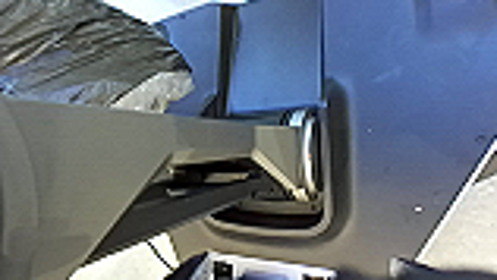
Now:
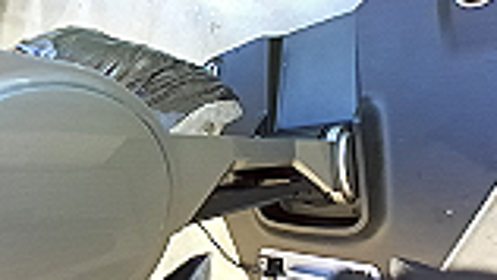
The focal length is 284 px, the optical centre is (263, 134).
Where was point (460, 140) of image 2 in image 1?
[431, 130]
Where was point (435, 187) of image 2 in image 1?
[404, 181]
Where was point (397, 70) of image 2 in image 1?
[366, 50]
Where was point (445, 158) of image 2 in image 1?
[415, 150]
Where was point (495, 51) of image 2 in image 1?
[469, 34]
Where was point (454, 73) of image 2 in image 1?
[427, 57]
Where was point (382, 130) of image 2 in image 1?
[348, 118]
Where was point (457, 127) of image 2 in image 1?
[428, 116]
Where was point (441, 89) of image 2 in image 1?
[413, 73]
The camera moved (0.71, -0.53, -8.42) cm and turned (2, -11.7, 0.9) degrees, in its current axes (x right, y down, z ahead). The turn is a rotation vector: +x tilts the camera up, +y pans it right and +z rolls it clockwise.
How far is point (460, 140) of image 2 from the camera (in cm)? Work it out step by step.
Same point in image 1: (431, 130)
Lens distortion: small
Without the rotation = (431, 130) rotated by (-2, 11.7, -0.9) degrees = (521, 137)
Parallax in x = 521 - 460 = 61 px
Pixels from centre = 521 - 263 = 258 px
Depth = (focal length * move right - pixels from centre * move ahead) / parallax = (284 * 0.71 - 258 * (-8.42)) / 61 = (201.64 - (-2172.36)) / 61 = 2374 / 61 = 38.9 cm
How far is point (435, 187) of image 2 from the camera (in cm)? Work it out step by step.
Same point in image 1: (404, 181)
Lens distortion: small
Without the rotation = (404, 181) rotated by (-2, 11.7, -0.9) degrees = (488, 196)
Parallax in x = 488 - 435 = 53 px
Pixels from centre = 488 - 263 = 225 px
Depth = (focal length * move right - pixels from centre * move ahead) / parallax = (284 * 0.71 - 225 * (-8.42)) / 53 = (201.64 - (-1894.5)) / 53 = 2096.14 / 53 = 39.5 cm
